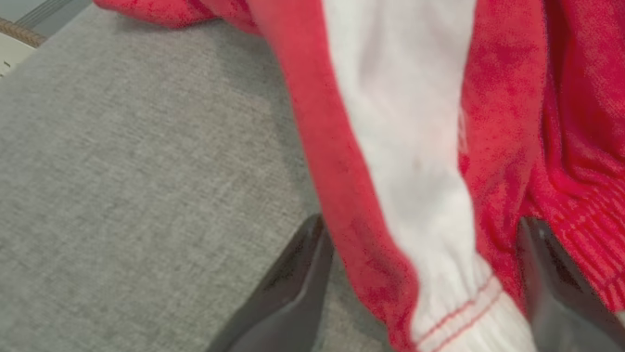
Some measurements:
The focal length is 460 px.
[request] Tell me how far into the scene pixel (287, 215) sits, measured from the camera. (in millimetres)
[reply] 119 mm.
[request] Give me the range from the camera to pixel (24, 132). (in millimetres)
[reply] 150 mm.
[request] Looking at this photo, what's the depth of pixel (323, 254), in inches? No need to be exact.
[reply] 4 in.
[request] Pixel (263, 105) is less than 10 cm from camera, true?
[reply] No.
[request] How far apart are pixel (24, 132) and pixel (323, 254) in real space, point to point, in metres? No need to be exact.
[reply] 0.11 m.
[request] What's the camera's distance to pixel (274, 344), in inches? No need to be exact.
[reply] 3 in.
